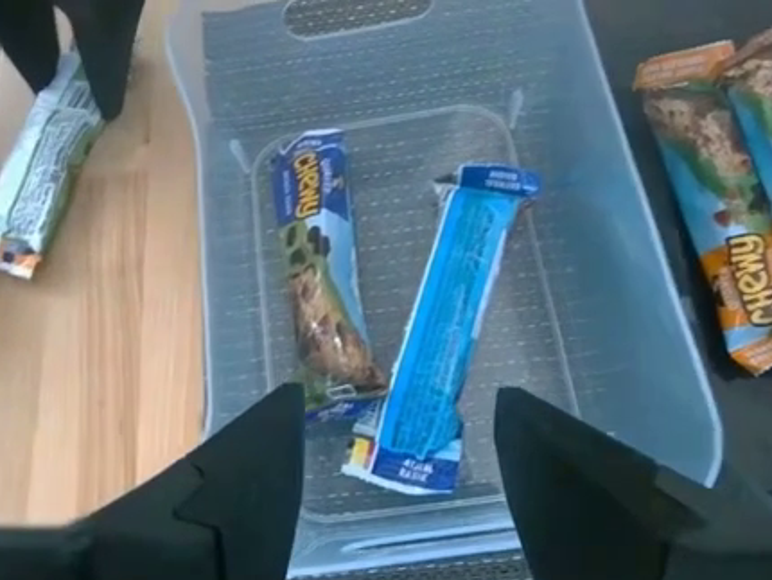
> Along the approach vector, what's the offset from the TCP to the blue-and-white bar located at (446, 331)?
95 mm
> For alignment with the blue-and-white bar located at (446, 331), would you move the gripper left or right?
right
